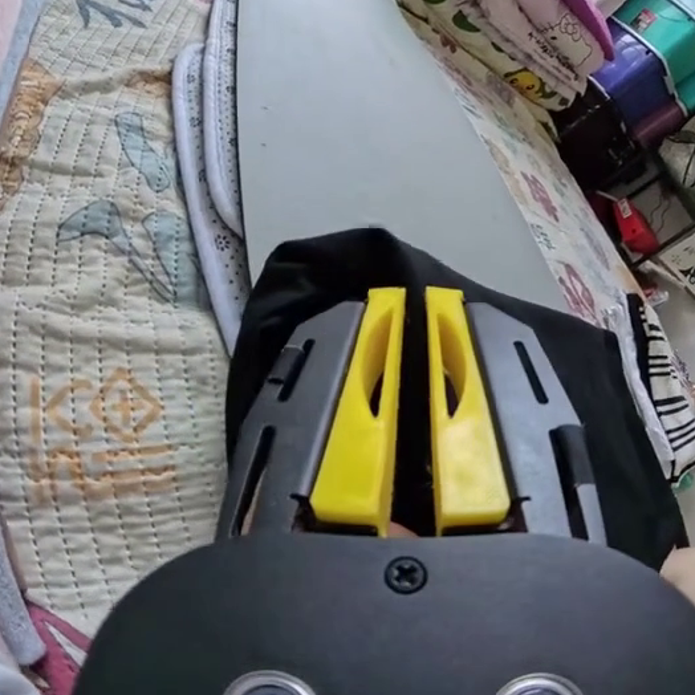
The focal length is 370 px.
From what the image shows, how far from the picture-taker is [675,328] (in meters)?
1.636

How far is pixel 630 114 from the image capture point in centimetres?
128.3

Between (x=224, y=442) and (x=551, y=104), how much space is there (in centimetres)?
166.2

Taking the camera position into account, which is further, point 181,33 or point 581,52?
point 581,52

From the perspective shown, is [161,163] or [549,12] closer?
[161,163]

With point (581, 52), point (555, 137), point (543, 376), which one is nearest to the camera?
point (543, 376)

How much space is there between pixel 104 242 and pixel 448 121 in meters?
0.528

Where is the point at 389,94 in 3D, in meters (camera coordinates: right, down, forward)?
(0.045, -0.326, 0.410)

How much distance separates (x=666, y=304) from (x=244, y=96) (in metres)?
2.419

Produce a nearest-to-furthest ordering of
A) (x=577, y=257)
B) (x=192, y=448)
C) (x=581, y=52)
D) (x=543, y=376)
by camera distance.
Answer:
(x=543, y=376), (x=192, y=448), (x=577, y=257), (x=581, y=52)

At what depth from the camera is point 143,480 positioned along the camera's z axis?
0.154 meters

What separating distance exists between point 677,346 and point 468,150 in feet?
6.877

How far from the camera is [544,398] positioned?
0.255ft

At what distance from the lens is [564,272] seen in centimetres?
57.1

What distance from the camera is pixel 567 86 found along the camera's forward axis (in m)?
1.021

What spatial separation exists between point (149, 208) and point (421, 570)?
0.229 m

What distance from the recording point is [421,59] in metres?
0.588

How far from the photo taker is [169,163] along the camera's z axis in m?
0.217

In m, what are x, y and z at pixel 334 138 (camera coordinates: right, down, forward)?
(-0.016, -0.182, 0.296)

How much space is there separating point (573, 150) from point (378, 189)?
180.7cm

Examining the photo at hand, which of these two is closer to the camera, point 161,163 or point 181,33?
point 161,163

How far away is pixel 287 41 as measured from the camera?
320mm

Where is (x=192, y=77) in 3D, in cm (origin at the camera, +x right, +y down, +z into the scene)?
(-14.0, -21.3, 24.5)
